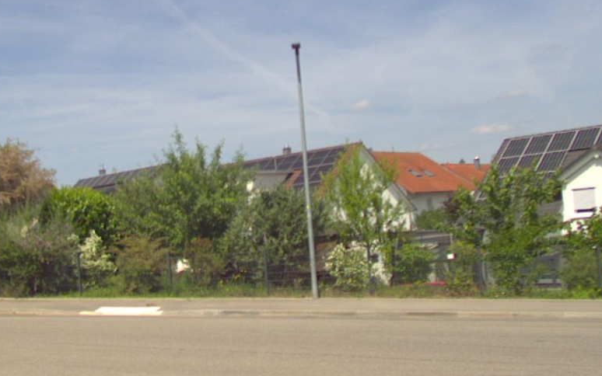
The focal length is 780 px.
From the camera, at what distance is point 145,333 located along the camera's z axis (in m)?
13.3

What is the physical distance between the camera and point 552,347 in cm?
1202

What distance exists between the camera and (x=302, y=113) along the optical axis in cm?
1939

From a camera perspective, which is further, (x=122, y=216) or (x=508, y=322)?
(x=122, y=216)

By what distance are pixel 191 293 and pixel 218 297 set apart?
105cm

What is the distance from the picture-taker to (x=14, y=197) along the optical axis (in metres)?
22.4

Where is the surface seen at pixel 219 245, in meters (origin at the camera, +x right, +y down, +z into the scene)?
(-2.51, 1.69, 23.84)

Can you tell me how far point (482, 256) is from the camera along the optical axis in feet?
63.4

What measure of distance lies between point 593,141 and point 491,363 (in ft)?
105

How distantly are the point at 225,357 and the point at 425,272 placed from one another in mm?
11124

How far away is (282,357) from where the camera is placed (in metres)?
10.6

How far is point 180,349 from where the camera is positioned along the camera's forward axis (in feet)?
37.3

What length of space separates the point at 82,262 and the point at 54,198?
537 cm

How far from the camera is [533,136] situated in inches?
1682

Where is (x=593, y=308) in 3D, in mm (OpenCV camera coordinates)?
(5855, 2444, 17450)

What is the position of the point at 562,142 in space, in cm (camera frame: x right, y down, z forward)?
(1226, -205, 4114)

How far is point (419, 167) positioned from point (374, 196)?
54.9 m

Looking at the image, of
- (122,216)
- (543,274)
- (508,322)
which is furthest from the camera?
(122,216)

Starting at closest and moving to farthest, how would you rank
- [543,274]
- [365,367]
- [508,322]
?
1. [365,367]
2. [508,322]
3. [543,274]

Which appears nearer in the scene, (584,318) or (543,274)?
(584,318)

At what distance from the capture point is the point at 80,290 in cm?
1987

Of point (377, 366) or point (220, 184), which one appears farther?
point (220, 184)

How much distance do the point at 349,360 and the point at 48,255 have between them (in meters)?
12.1
